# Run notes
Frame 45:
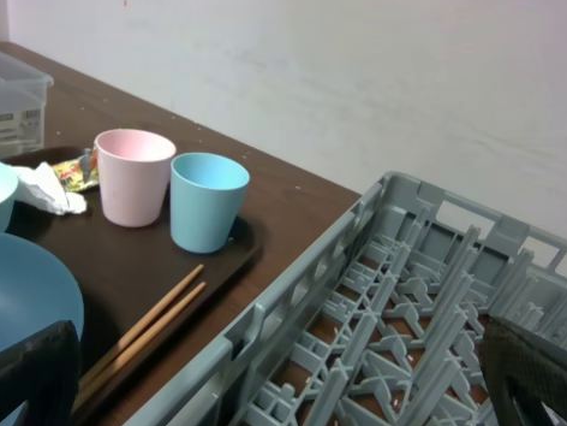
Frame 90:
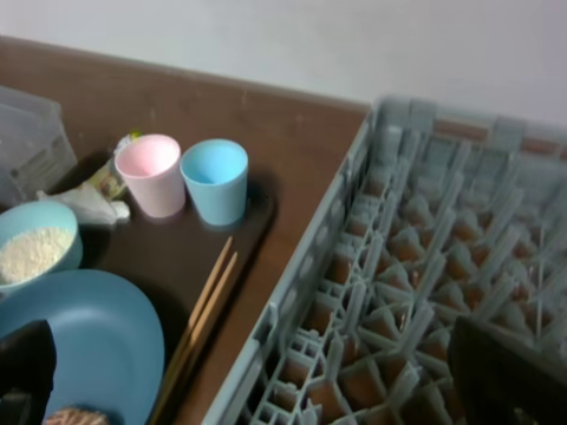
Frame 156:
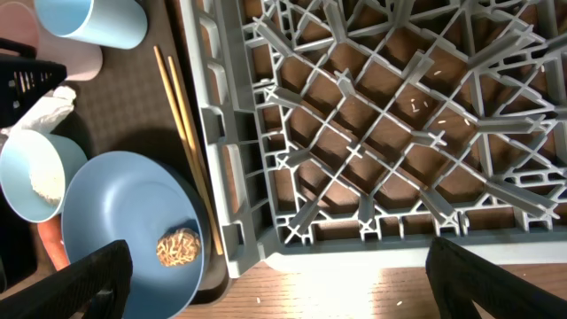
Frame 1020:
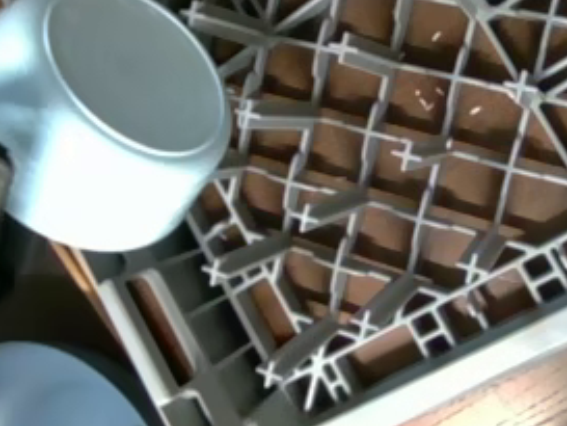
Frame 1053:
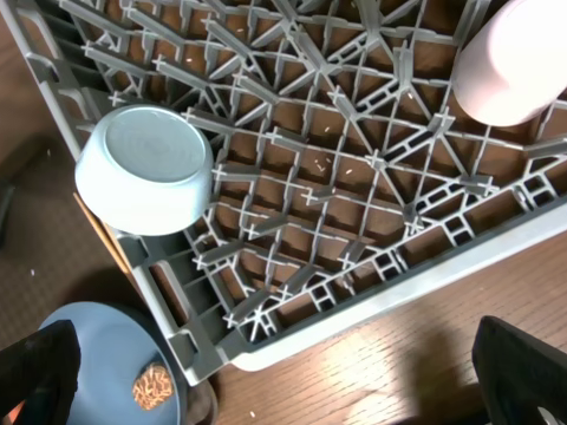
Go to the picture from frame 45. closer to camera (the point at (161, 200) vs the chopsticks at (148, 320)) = chopsticks at (148, 320)
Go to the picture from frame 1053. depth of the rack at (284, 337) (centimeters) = 36.2
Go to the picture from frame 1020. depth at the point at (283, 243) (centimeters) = 38.0
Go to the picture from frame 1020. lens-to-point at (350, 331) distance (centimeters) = 37.2
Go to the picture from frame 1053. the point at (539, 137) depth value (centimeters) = 30.0
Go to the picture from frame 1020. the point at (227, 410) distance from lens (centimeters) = 35.7
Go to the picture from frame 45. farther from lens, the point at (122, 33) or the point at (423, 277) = point at (122, 33)
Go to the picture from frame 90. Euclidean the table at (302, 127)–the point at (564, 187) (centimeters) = 33.9
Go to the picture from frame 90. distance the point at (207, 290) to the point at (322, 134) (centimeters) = 30.9
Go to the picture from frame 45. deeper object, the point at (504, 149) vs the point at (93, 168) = point at (504, 149)
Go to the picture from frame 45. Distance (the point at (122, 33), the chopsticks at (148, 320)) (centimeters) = 65.6
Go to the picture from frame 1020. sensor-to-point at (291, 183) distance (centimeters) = 36.8
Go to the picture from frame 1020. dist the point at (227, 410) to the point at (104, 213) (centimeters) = 16.8
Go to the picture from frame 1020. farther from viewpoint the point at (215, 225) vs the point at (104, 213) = point at (215, 225)
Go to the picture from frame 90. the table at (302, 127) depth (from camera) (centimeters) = 60.4
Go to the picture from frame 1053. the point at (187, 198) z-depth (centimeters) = 31.0
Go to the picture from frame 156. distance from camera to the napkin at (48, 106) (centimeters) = 37.6
